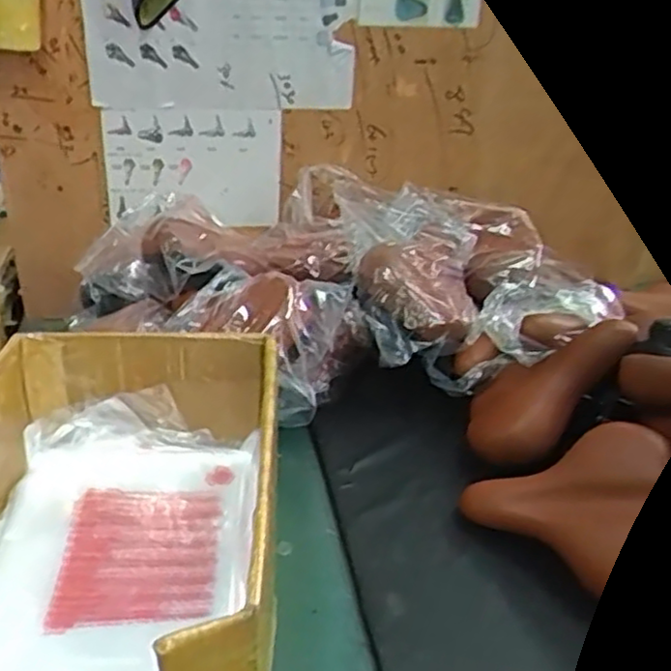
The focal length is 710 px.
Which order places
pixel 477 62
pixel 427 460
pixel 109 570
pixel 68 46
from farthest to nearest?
1. pixel 477 62
2. pixel 68 46
3. pixel 427 460
4. pixel 109 570

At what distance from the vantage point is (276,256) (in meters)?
1.106

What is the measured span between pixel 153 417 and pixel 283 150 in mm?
548

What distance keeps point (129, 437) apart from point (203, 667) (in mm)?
429

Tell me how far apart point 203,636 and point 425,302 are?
1.986ft

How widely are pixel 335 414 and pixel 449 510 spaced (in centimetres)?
21.7

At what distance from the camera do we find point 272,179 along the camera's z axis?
1184 millimetres

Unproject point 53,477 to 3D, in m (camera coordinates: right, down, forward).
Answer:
(-0.336, 0.169, 0.846)

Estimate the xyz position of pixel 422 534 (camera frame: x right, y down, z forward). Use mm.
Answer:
(102, 235, 839)

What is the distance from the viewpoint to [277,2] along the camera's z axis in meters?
0.999

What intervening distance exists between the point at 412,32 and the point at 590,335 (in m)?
0.527

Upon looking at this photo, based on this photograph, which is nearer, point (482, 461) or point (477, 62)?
point (482, 461)

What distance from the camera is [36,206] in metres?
1.160

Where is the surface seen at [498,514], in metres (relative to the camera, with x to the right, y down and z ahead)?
(0.189, 0.208, 0.824)

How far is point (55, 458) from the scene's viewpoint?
847 mm

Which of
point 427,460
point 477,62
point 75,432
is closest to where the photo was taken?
point 75,432

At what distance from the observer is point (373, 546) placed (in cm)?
82.6

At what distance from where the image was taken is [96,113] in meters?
1.080

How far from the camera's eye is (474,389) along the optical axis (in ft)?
3.244

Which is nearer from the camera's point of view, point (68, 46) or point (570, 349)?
point (570, 349)

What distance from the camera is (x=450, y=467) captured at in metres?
0.913

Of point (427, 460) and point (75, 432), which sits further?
point (427, 460)

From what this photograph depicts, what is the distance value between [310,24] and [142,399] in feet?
1.914
